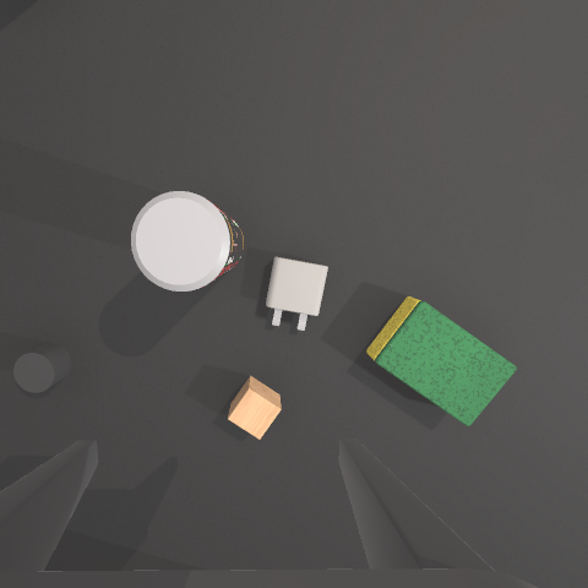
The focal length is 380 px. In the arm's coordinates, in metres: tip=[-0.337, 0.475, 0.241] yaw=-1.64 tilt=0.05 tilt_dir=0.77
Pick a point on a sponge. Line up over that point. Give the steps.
Sponge: pixel (440, 360)
Spot straight below the gripper: (247, 329)
Offset right in the picture ≈ 0.157 m
Offset up in the picture ≈ -0.018 m
Picture right, in the arm's axes = (cos(yaw), sin(yaw)) = (cos(-1.64), sin(-1.64)) = (-0.069, -0.998)
Picture up, in the arm's axes = (-sin(yaw), cos(yaw)) = (0.998, -0.069)
Move = offset right · picture right + offset up · picture up = 0.157 · (-0.069, -0.998) + (-0.018) · (0.998, -0.069) = (-0.029, -0.155) m
New position = tip + move = (-0.337, 0.475) + (-0.029, -0.155) = (-0.366, 0.320) m
Length of the move = √((-0.029)² + (-0.155)²) = 0.158 m
Already lined up (within 0.02 m)? 0.158 ≥ 0.02, so no
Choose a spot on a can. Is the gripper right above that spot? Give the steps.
Can: pixel (184, 241)
Spot straight below the gripper: (247, 329)
Offset right in the picture ≈ -0.025 m
Offset up in the picture ≈ 0.076 m
Picture right, in the arm's axes = (cos(yaw), sin(yaw)) = (cos(-1.64), sin(-1.64)) = (-0.069, -0.998)
Picture up, in the arm's axes = (-sin(yaw), cos(yaw)) = (0.998, -0.069)
Move = offset right · picture right + offset up · picture up = -0.025 · (-0.069, -0.998) + 0.076 · (0.998, -0.069) = (0.078, 0.020) m
New position = tip + move = (-0.337, 0.475) + (0.078, 0.020) = (-0.259, 0.495) m
Length of the move = √(0.078² + 0.020²) = 0.081 m
Lined up (within 0.02 m)? 0.081 ≥ 0.02, so no
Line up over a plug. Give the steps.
Plug: pixel (295, 289)
Spot straight below the gripper: (247, 329)
Offset right in the picture ≈ 0.041 m
Offset up in the picture ≈ 0.038 m
Picture right, in the arm's axes = (cos(yaw), sin(yaw)) = (cos(-1.64), sin(-1.64)) = (-0.069, -0.998)
Picture up, in the arm's axes = (-sin(yaw), cos(yaw)) = (0.998, -0.069)
Move = offset right · picture right + offset up · picture up = 0.041 · (-0.069, -0.998) + 0.038 · (0.998, -0.069) = (0.035, -0.044) m
New position = tip + move = (-0.337, 0.475) + (0.035, -0.044) = (-0.302, 0.431) m
Length of the move = √(0.035² + (-0.044)²) = 0.056 m
Already lined up (within 0.02 m)? 0.056 ≥ 0.02, so no
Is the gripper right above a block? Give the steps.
Block: pixel (255, 407)
Spot straight below the gripper: (247, 329)
Offset right in the picture ≈ 0.008 m
Offset up in the picture ≈ -0.059 m
Picture right, in the arm's axes = (cos(yaw), sin(yaw)) = (cos(-1.64), sin(-1.64)) = (-0.069, -0.998)
Picture up, in the arm's axes = (-sin(yaw), cos(yaw)) = (0.998, -0.069)
Move = offset right · picture right + offset up · picture up = 0.008 · (-0.069, -0.998) + (-0.059) · (0.998, -0.069) = (-0.059, -0.004) m
New position = tip + move = (-0.337, 0.475) + (-0.059, -0.004) = (-0.396, 0.471) m
Length of the move = √((-0.059)² + (-0.004)²) = 0.059 m
Lined up (within 0.02 m)? 0.059 ≥ 0.02, so no
